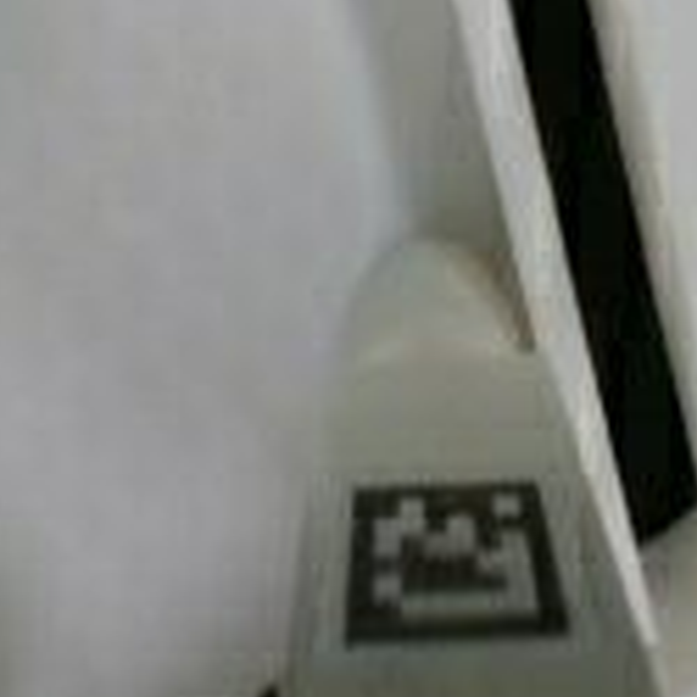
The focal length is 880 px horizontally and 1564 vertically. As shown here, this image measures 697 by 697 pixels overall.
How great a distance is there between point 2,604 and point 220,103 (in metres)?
0.066

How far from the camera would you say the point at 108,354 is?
15.5 centimetres

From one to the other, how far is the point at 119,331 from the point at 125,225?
0.035ft

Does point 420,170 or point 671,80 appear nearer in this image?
point 671,80

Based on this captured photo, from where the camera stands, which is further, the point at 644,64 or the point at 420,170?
the point at 420,170

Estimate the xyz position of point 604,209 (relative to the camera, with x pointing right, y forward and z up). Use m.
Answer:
(0.042, 0.142, 0.013)

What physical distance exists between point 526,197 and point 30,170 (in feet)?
0.268

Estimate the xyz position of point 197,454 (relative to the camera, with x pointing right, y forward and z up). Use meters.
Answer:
(-0.026, 0.157, -0.010)

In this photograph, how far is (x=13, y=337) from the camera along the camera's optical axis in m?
0.155

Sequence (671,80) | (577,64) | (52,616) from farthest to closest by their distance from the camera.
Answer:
(52,616), (577,64), (671,80)

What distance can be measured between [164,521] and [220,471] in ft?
0.038

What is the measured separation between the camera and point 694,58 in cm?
11.6

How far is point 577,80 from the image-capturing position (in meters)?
0.139

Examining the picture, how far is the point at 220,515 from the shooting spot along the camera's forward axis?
15.9 cm

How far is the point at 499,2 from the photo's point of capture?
0.127 meters

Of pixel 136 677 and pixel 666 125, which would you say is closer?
pixel 666 125

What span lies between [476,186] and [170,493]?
0.062 m

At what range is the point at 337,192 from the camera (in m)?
0.147

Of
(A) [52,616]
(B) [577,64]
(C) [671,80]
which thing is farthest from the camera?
(A) [52,616]

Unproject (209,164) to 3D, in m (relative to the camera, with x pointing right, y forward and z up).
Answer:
(-0.023, 0.148, 0.017)

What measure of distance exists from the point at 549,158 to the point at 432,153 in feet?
0.063

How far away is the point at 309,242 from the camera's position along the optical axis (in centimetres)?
14.9

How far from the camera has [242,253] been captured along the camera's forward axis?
0.150 metres
